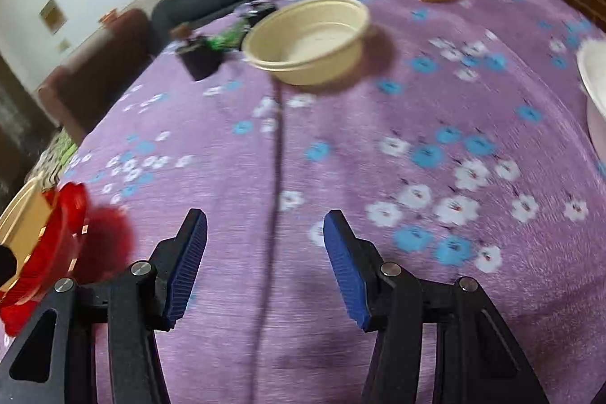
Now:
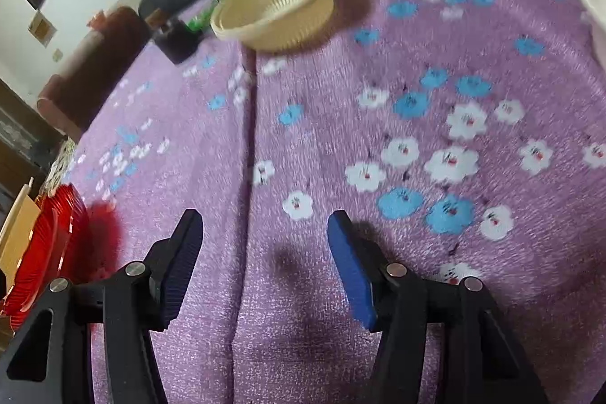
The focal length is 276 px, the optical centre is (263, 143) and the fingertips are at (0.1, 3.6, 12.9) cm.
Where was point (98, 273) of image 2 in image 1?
[106, 275]
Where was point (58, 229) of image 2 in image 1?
[65, 228]
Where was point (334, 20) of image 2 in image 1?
[360, 66]
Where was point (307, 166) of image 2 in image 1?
[332, 200]
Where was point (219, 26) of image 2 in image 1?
[253, 56]
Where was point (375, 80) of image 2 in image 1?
[396, 130]
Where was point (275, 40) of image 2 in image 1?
[305, 78]
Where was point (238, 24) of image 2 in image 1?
[272, 56]
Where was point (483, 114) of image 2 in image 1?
[485, 170]
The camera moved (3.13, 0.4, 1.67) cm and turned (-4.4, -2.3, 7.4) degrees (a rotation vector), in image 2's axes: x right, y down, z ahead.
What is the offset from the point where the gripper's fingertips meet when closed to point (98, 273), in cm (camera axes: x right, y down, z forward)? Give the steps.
Same point in image 1: (106, 275)
Lens distortion: too large to triangulate
Depth by eye ≈ 20.3 cm
Right of the camera ≈ -15.4 cm
Down from the camera ≈ 12.2 cm
Offset = (right, down, depth) − fingertips = (-15.4, 12.2, 20.3) − (0.1, 3.6, 12.9) = (-15.5, 8.6, 7.4) cm
Would closing now pinch that exact spot? no
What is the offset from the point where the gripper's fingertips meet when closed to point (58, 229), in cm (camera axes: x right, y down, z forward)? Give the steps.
Same point in image 1: (65, 228)
Lens distortion: too large to triangulate
Depth by eye ≈ 18.3 cm
Right of the camera ≈ -18.0 cm
Down from the camera ≈ 7.6 cm
Offset = (right, down, depth) − fingertips = (-18.0, 7.6, 18.3) − (0.1, 3.6, 12.9) = (-18.1, 4.0, 5.4) cm
Would closing now pinch that exact spot? no
